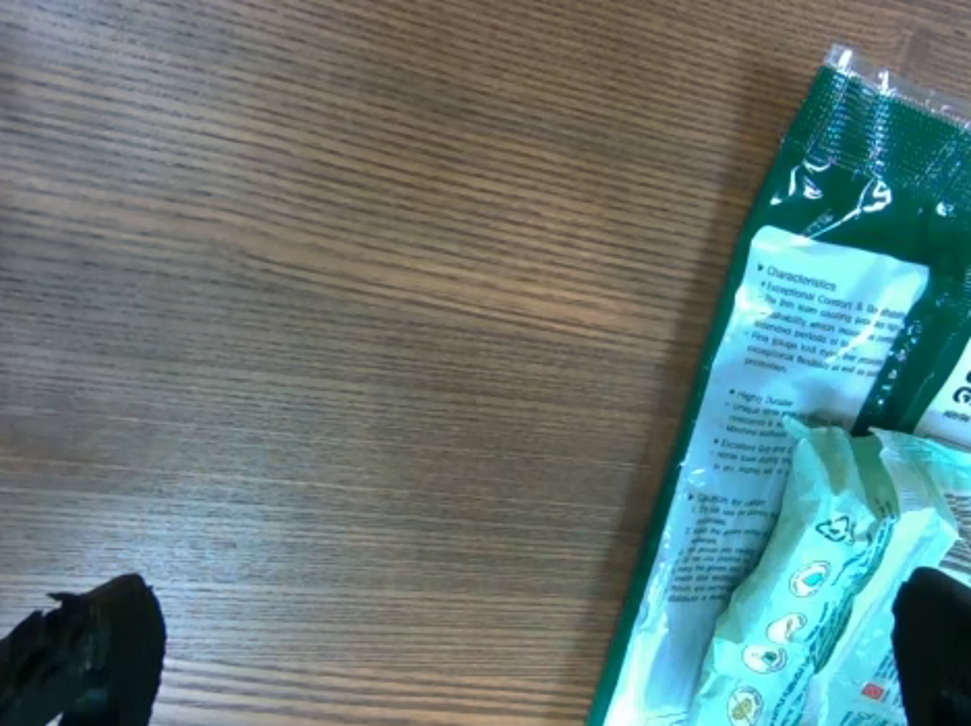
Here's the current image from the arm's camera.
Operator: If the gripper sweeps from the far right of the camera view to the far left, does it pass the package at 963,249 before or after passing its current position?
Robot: before
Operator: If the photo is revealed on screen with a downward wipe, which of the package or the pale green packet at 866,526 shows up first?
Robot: the package
